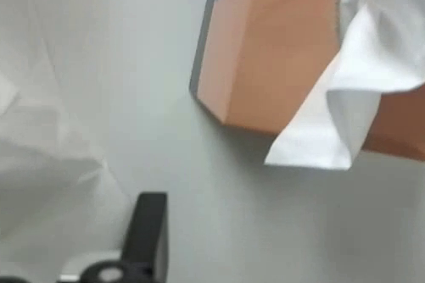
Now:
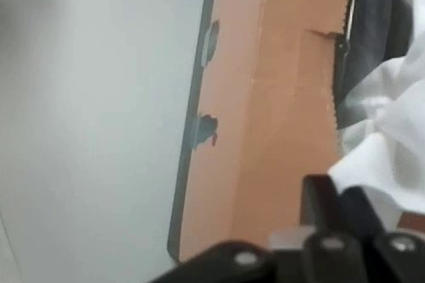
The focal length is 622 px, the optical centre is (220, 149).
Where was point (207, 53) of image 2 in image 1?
out of view
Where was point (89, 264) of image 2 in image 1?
[122, 96]
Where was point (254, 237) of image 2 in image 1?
[256, 79]
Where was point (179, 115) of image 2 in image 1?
out of view
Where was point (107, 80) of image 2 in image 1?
out of view
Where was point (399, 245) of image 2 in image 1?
on the gripper
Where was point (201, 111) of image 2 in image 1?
out of view
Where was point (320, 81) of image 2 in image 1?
out of view
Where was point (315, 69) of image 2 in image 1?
out of view
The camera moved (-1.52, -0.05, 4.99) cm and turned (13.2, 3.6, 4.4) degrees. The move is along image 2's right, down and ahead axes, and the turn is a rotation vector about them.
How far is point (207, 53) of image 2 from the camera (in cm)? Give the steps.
In image 1: out of view, so can't triangulate
Estimated depth ≈ 33.4 cm
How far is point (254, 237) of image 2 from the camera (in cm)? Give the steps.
In image 1: (256, 79)
Lens distortion: small
With the camera's turn undone = (256, 79) rotated by (-13.2, -3.6, -4.4) degrees = (217, 222)
Disparity in x = 217 - 254 = -37 px
Pixels from centre = 217 - 220 = -3 px
Depth = (focal length * move right - pixels from centre * move ahead) / disparity = (622 * (-1.52) - (-3) * 4.99) / (-37) = (-945.44 - (-14.97)) / (-37) = -930.47 / (-37) = 25.1 cm
